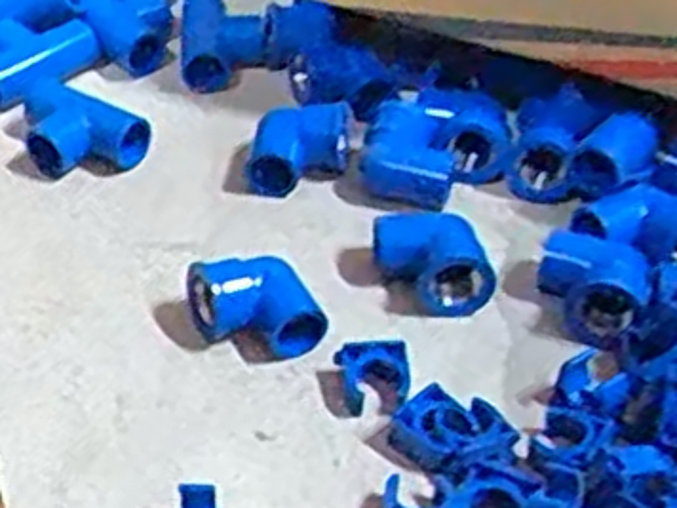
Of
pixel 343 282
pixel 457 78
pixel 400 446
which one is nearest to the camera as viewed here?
pixel 400 446

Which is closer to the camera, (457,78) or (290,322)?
(290,322)

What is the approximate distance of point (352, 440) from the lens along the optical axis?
0.472m

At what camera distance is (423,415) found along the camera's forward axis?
45.9 cm

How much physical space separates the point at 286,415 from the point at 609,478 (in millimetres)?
125

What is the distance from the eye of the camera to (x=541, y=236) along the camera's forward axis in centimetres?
56.4

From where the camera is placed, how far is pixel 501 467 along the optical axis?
1.472 feet

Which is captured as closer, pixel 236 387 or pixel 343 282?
pixel 236 387

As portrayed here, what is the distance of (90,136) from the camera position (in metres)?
0.582

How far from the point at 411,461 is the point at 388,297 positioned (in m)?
0.093

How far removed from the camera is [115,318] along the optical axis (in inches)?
20.41

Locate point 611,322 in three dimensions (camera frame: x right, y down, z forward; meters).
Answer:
(0.110, 0.028, 0.502)

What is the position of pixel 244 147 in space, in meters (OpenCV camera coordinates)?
(-0.047, -0.053, 0.607)

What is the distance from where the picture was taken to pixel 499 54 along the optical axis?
0.571 meters

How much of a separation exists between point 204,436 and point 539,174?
210 mm

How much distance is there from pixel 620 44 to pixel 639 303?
0.121m

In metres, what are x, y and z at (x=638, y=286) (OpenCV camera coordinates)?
(0.121, 0.013, 0.503)

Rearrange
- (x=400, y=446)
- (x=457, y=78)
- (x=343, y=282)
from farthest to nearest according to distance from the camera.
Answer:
(x=457, y=78) > (x=343, y=282) > (x=400, y=446)

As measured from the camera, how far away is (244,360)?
502 mm

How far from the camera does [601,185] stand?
0.564 meters

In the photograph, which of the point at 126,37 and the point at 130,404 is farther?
the point at 126,37

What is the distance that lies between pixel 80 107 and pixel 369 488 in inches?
9.93

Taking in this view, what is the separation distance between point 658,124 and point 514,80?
69 mm
